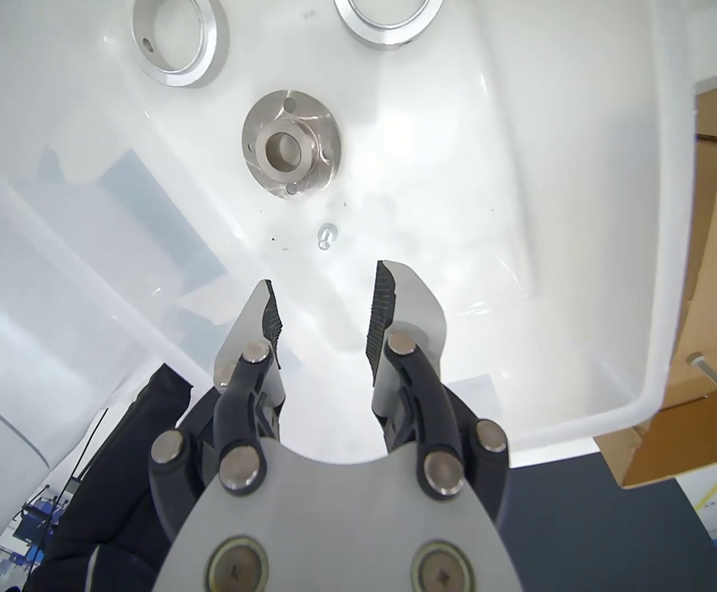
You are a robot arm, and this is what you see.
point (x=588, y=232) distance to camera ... 0.168 meters.
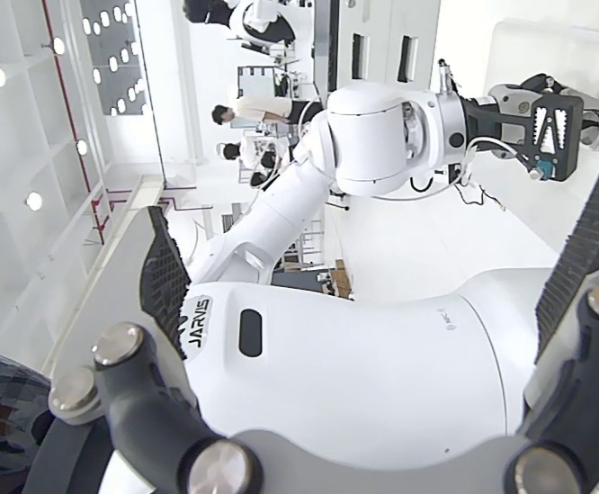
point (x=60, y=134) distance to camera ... 5.779 meters.
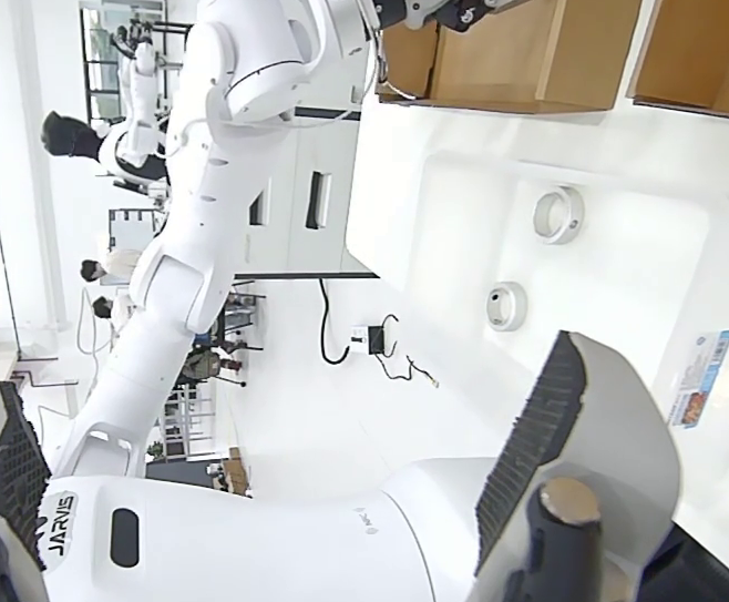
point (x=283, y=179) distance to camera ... 1.132 meters.
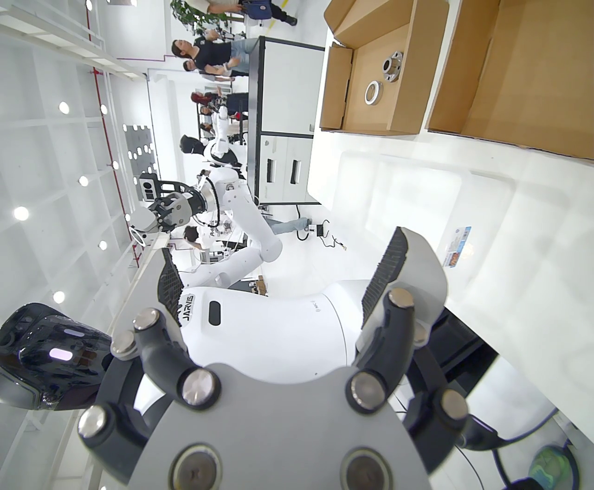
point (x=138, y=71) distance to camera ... 4.531 meters.
